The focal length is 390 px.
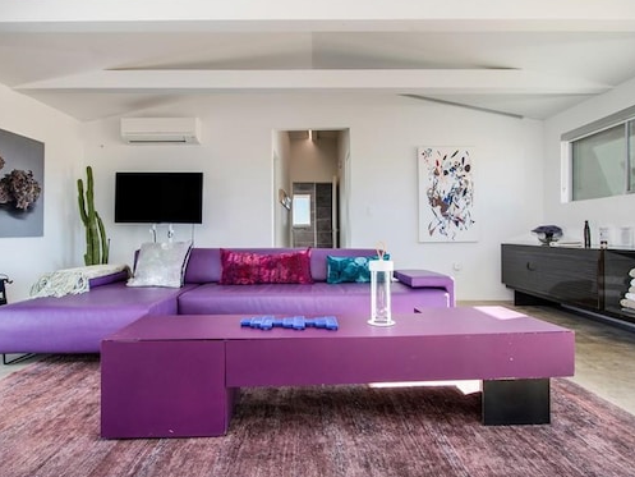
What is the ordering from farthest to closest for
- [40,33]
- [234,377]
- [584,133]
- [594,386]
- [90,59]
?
[584,133]
[90,59]
[40,33]
[594,386]
[234,377]

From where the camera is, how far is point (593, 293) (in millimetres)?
3251

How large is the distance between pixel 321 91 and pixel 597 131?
9.93 feet

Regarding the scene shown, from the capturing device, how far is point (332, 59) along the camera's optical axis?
432 cm

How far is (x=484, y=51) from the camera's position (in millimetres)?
3694

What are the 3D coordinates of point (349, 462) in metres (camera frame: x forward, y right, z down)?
(1.45, 0.12, 0.84)

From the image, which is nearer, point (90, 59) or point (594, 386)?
point (594, 386)

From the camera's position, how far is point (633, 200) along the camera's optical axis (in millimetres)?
3534

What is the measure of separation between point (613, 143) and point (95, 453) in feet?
16.2

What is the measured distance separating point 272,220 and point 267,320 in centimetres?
347

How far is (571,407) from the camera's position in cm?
192

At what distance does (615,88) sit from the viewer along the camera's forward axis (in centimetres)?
383

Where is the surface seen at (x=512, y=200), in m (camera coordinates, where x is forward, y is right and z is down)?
(5.11, 2.60, -0.51)

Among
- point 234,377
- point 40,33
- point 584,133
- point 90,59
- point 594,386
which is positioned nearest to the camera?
point 234,377

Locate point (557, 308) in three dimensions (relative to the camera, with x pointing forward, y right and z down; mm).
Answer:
(4457, 2787, 815)

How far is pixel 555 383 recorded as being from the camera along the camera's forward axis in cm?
225

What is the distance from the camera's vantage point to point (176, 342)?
1606 mm

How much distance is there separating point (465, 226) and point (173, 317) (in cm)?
411

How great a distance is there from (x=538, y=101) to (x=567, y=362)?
3809 millimetres

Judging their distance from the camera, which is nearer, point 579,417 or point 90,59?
point 579,417

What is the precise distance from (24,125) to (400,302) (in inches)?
170

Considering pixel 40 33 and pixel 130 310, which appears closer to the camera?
pixel 130 310

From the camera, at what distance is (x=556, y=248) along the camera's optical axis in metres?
3.79
